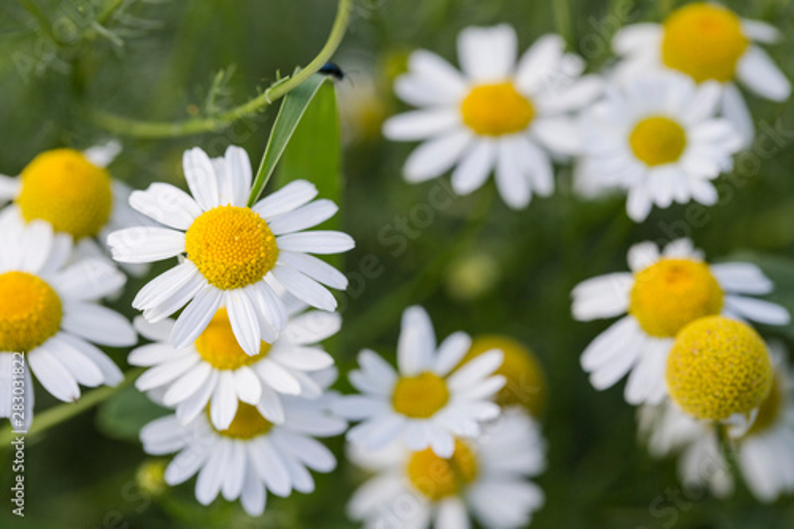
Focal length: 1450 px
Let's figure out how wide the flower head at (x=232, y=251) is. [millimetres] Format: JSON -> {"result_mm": 22}
